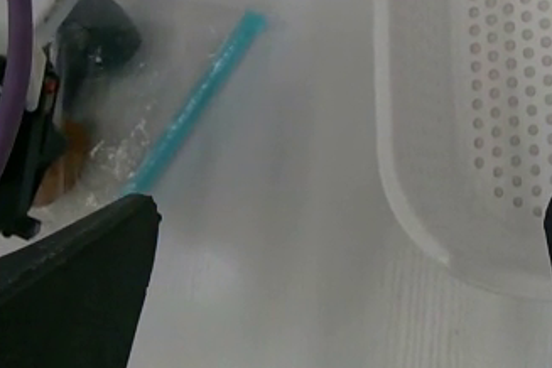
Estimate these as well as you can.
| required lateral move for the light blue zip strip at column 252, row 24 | left |
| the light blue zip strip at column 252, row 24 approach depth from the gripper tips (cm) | 26 |
